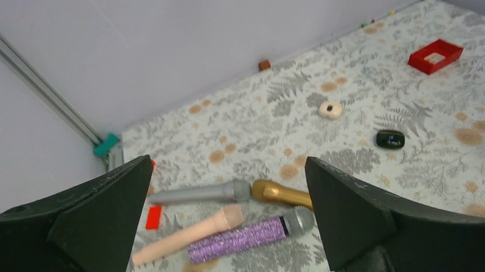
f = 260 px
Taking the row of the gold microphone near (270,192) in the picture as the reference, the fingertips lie above it.
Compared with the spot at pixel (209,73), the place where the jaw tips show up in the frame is lower.
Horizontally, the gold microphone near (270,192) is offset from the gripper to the right.
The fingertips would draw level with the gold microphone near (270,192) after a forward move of 15.3 cm.
